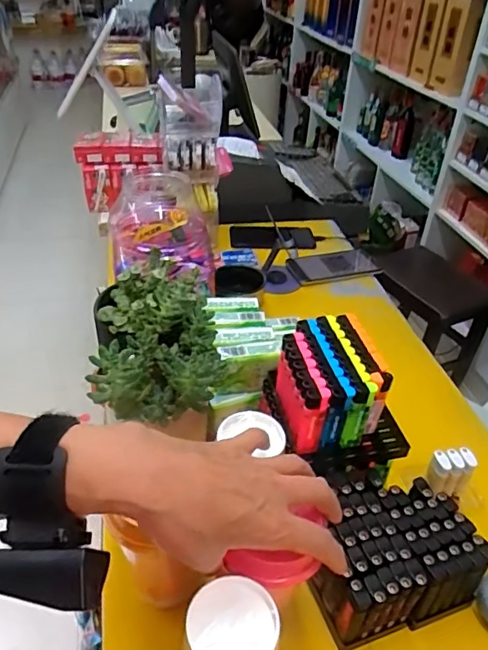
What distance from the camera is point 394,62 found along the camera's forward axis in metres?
2.20

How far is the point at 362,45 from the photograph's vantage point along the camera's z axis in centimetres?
231.1

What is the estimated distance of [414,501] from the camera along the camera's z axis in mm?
449

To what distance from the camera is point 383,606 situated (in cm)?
38.6

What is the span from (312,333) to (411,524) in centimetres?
18.7

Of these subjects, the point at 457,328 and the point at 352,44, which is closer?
the point at 457,328

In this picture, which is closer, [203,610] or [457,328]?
[203,610]

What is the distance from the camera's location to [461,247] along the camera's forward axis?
1.96m

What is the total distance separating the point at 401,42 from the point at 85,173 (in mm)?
1710

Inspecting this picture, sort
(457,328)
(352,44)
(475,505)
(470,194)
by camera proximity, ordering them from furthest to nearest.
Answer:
1. (352,44)
2. (470,194)
3. (457,328)
4. (475,505)

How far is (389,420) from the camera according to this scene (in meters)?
0.48

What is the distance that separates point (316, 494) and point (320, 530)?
0.075 ft

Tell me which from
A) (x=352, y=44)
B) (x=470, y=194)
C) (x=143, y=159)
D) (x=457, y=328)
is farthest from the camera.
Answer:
(x=352, y=44)

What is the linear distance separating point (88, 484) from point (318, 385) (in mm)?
234

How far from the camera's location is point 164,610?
0.44 metres

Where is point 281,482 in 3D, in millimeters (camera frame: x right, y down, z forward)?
(24, 99, 325)

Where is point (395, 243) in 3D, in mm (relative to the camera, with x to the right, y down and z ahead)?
(639, -342, 2170)

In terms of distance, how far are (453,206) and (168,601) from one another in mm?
1803

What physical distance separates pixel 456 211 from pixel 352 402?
5.497ft

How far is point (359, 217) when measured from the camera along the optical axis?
1143 mm

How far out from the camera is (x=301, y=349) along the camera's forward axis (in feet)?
1.55

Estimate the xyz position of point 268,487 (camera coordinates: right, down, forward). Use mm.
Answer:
(15, 99, 313)

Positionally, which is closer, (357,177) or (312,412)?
(312,412)
